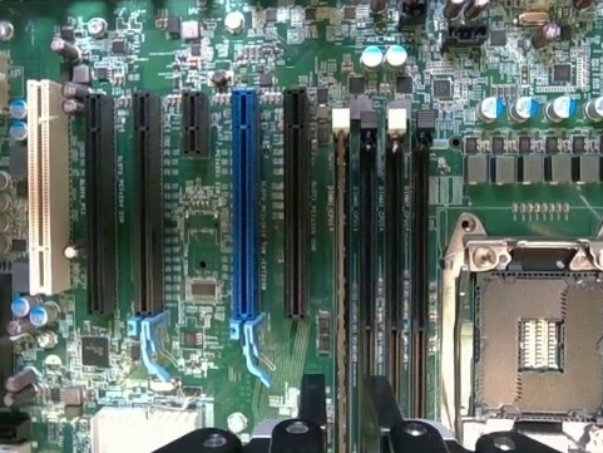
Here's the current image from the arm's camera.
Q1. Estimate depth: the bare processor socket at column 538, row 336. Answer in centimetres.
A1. 19.4 centimetres.

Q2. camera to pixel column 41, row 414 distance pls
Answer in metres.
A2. 0.217 metres.

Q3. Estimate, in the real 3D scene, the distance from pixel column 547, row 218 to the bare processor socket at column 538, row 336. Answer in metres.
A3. 0.047 metres.

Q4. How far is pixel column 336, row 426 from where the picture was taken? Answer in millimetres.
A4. 202 millimetres.

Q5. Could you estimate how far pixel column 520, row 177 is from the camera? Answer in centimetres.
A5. 18.7 centimetres.

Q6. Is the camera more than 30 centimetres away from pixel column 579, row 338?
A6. No.

